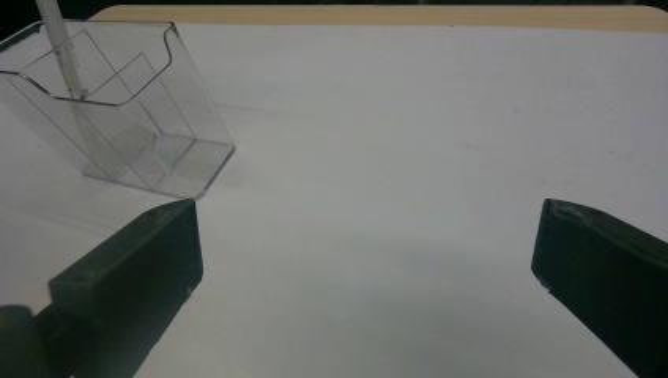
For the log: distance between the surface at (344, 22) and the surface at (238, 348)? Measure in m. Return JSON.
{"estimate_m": 0.375}
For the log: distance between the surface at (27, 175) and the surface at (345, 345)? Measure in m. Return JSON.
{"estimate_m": 0.313}
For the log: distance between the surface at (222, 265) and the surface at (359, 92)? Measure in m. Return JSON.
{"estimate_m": 0.180}
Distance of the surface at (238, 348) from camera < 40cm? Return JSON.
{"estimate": true}
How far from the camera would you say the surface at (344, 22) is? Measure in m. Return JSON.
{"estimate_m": 0.413}
